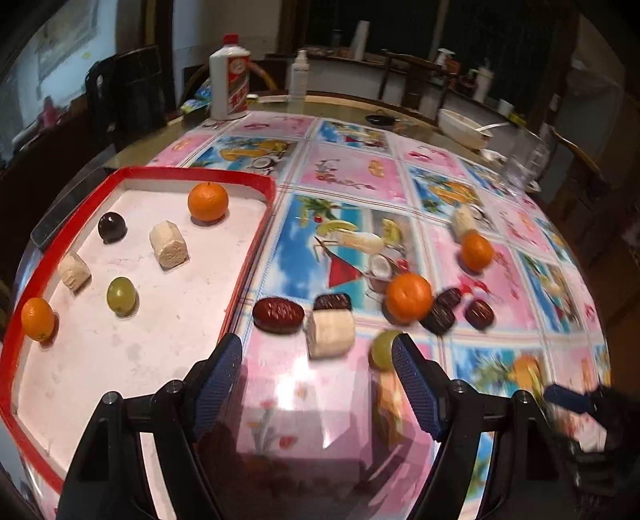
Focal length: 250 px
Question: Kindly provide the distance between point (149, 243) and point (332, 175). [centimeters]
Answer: About 21.6 centimetres

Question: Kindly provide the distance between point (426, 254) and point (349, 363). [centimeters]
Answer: About 13.3 centimetres

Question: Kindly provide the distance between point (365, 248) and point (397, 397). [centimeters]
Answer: About 12.6 centimetres

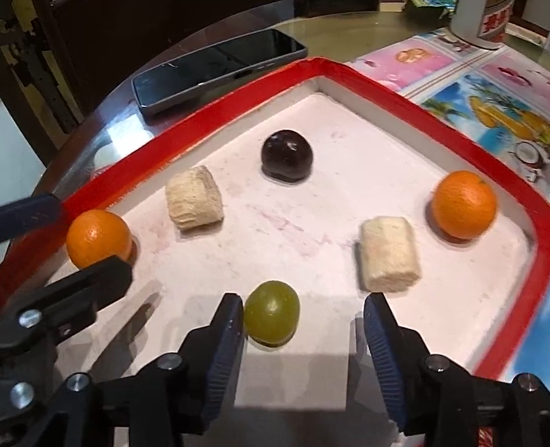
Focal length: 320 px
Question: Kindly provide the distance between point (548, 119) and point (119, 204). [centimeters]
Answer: About 37.8 centimetres

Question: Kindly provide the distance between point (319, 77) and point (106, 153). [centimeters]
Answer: About 17.9 centimetres

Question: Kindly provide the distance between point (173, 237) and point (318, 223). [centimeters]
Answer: About 7.9 centimetres

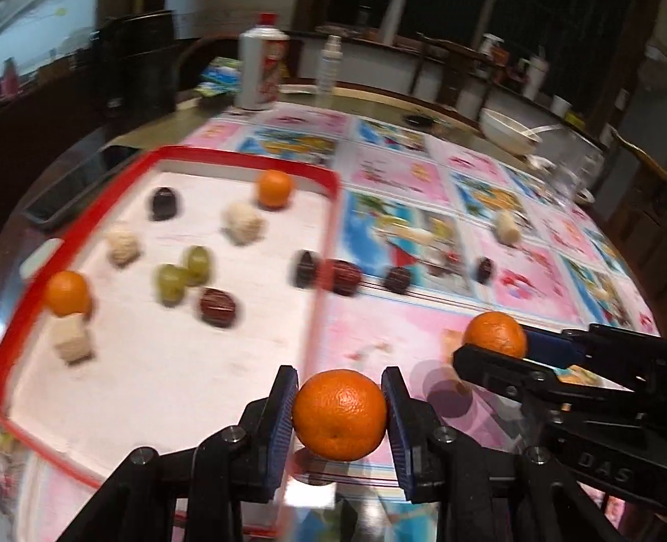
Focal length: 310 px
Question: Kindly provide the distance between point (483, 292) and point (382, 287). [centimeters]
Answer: About 10.0 centimetres

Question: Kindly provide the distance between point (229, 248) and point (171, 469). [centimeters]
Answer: About 19.3 centimetres

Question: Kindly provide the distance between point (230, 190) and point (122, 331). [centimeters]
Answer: About 17.3 centimetres

